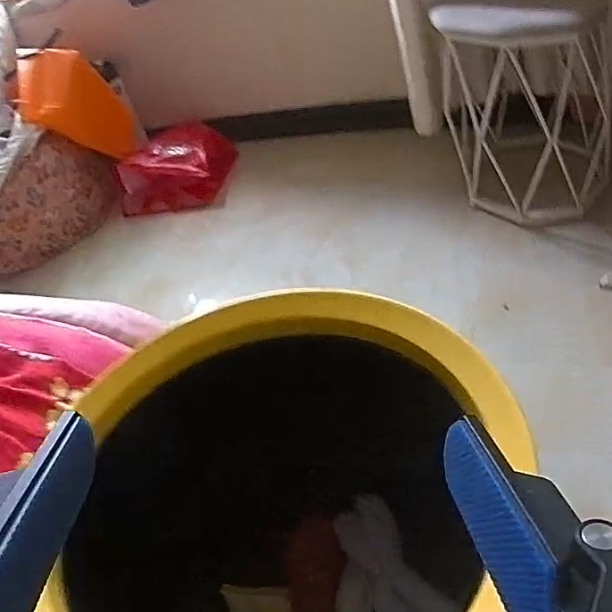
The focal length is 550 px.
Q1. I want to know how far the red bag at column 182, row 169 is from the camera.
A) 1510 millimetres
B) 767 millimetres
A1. A) 1510 millimetres

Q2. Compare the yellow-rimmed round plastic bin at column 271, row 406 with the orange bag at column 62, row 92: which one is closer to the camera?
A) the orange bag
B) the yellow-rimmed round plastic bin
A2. B) the yellow-rimmed round plastic bin

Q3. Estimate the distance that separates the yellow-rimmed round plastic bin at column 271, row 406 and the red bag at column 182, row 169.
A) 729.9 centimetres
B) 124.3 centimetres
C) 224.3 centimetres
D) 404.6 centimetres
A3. B) 124.3 centimetres

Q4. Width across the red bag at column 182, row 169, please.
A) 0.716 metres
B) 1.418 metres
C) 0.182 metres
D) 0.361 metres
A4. D) 0.361 metres

